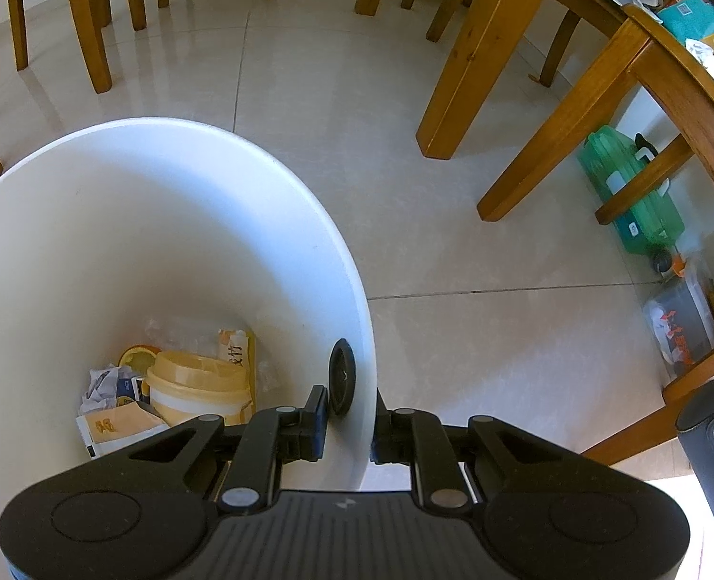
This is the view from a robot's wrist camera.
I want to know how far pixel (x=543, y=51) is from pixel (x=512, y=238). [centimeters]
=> 97.8
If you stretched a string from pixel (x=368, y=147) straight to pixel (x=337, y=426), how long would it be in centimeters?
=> 52.1
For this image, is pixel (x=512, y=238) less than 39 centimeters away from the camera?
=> no
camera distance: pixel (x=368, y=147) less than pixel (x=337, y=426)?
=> no
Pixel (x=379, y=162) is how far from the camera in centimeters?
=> 53.4
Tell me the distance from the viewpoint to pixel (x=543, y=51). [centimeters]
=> 89.9
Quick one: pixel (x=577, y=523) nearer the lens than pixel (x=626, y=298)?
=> yes
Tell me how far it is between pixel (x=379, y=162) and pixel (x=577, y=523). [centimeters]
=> 55.3
